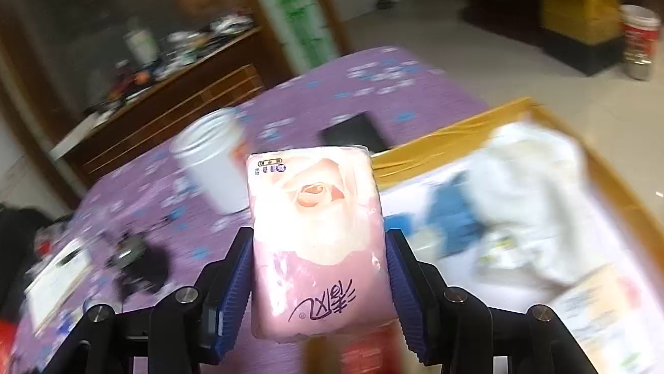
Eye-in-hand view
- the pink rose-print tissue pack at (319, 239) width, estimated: 4.7 cm.
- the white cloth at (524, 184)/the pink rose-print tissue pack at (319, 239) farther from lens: The white cloth.
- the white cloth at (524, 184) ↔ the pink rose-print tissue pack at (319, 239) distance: 13.2 cm.
